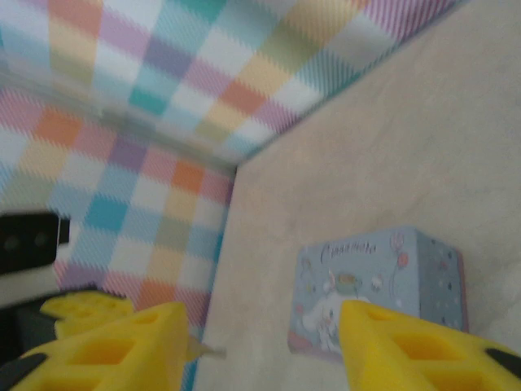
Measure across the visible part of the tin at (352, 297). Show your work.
Real size ≈ 19.1 cm
Opposite edges: (291, 311), (462, 273)
Size in pixels = √((462 - 291)² + (311 - 273)²) = 175 px
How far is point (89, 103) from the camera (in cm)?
83.1
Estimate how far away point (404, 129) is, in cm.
43.7
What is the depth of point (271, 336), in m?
0.54
